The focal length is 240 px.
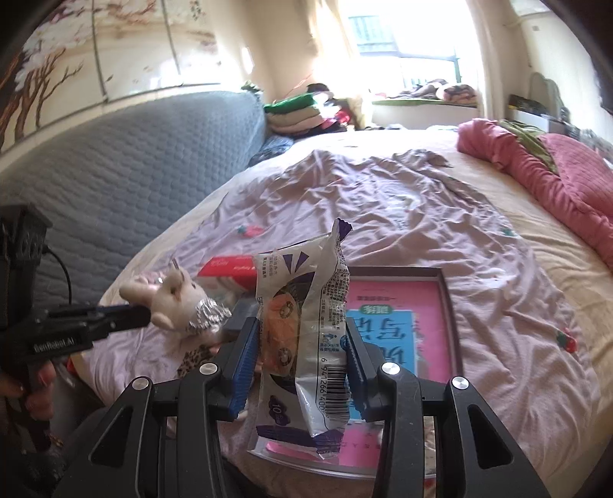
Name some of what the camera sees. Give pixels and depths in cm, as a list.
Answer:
- framed pink book (399, 326): 30.8 cm

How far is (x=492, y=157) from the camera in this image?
26.88 inches

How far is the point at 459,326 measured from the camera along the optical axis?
0.907 feet

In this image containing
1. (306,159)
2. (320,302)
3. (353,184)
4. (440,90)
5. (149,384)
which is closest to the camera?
(149,384)

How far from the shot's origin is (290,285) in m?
0.118

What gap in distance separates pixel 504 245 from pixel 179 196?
44.35 inches

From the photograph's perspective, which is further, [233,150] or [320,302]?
[233,150]

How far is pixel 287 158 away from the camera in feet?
4.125

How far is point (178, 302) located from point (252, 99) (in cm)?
195.0

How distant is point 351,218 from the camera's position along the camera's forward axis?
0.581 meters

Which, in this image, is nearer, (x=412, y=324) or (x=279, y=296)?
(x=279, y=296)

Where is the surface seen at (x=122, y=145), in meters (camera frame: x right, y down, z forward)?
(-0.684, -0.446, 0.625)

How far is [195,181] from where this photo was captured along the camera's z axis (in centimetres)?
99.2

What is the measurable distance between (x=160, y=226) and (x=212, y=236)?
12.93 inches

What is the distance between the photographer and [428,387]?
0.227 feet

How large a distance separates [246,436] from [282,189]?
68.5 cm

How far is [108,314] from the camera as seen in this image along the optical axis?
5.43 inches

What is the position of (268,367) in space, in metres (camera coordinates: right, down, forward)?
(-0.016, 0.050, 0.103)
